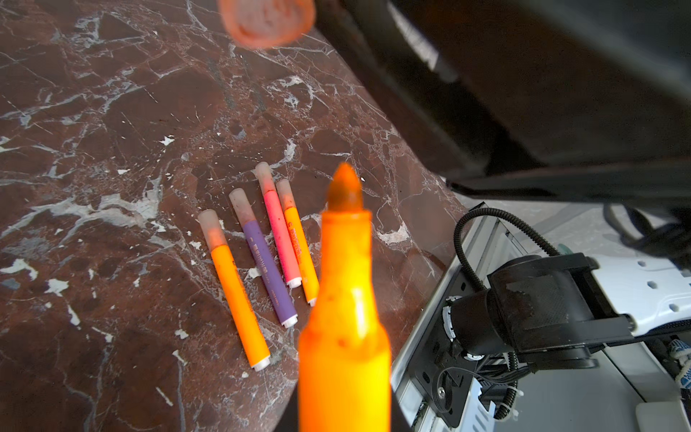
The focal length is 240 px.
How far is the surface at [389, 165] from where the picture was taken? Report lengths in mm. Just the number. 427
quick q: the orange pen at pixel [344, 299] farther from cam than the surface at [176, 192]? nope
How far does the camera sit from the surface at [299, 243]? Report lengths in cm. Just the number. 24.9
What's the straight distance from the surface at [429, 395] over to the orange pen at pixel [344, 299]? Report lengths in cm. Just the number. 26.6
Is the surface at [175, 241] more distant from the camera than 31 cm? nope
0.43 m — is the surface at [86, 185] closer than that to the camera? yep
